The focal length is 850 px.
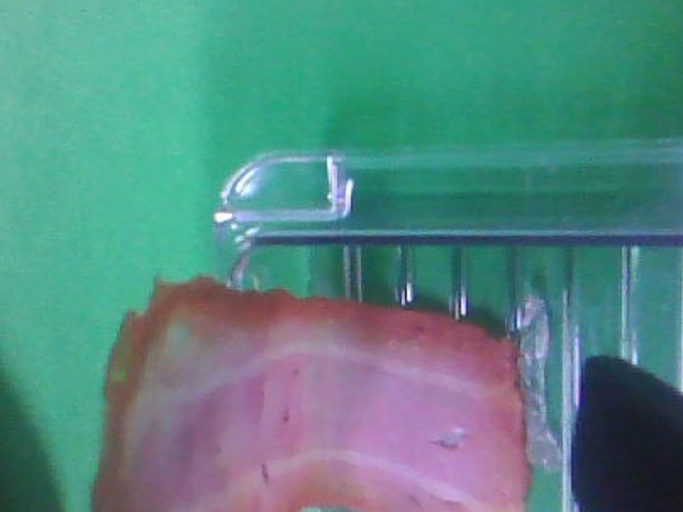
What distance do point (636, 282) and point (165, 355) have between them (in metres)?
0.108

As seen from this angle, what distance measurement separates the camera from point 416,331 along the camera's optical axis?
0.178m

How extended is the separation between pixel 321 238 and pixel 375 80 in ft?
0.114

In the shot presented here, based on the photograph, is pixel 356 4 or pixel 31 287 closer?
pixel 356 4

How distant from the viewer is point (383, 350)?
0.178m

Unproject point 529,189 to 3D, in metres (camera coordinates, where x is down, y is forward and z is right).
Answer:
(-0.014, 0.176, 0.038)

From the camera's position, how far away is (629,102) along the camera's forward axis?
0.561 feet

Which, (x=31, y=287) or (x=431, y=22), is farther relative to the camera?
(x=31, y=287)

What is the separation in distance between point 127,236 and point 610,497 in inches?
4.57

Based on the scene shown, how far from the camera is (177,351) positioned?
107 mm

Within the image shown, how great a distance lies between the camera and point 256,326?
0.137m

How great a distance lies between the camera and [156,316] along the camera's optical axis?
10.1 centimetres

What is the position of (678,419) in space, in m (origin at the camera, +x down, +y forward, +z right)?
(0.019, 0.103, 0.038)

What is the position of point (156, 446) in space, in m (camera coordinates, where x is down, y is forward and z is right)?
(0.023, 0.102, -0.022)

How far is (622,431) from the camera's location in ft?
0.360

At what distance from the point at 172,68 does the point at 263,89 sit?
2.1cm

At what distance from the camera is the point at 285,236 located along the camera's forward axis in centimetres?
17.4

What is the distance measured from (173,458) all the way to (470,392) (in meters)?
0.086

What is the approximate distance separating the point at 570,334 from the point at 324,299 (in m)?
0.050

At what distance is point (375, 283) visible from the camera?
18.2cm
